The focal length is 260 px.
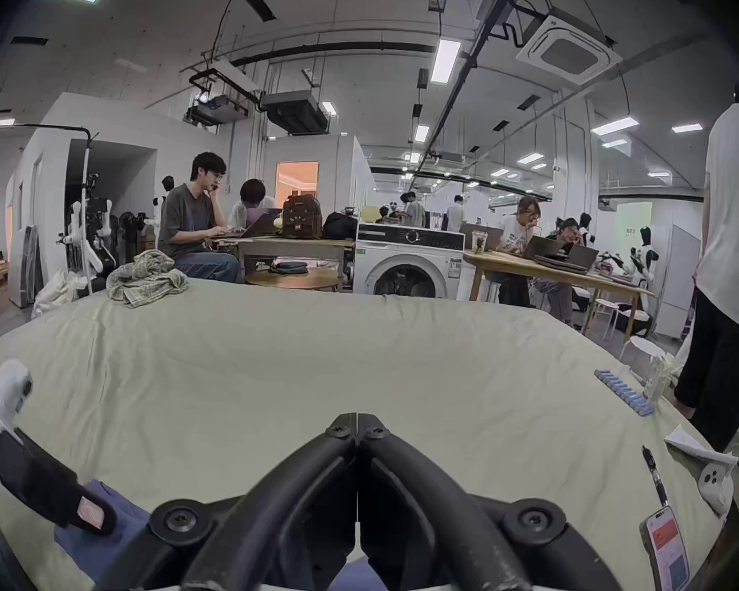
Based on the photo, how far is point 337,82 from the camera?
528.7cm

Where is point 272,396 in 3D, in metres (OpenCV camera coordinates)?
(-0.151, 0.159, 0.359)

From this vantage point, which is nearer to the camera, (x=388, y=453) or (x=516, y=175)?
(x=388, y=453)

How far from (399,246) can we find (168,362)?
3.795 ft

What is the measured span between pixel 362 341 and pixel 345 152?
6255 mm

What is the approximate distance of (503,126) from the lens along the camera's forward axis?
6479mm

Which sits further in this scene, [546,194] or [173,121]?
[546,194]

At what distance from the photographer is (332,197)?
593.0cm

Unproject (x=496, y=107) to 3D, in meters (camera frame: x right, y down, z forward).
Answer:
(3.823, -5.599, 5.651)

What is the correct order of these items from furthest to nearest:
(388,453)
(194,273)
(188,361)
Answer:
(194,273) → (188,361) → (388,453)

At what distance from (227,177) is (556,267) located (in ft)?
21.318

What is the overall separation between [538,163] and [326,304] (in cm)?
821.4

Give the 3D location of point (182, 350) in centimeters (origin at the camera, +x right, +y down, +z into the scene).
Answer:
(-39.5, 11.5, 43.8)

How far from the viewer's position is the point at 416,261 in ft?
4.405

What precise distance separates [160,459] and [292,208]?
139.4cm

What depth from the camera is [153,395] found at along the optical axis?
0.962ft

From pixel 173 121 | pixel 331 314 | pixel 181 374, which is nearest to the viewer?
pixel 181 374

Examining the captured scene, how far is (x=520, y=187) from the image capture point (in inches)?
276.59

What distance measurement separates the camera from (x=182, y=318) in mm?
587

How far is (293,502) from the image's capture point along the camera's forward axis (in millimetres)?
48

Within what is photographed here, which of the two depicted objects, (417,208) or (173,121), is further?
(417,208)

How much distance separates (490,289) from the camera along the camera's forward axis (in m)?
2.279

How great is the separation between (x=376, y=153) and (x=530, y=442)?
862.7cm
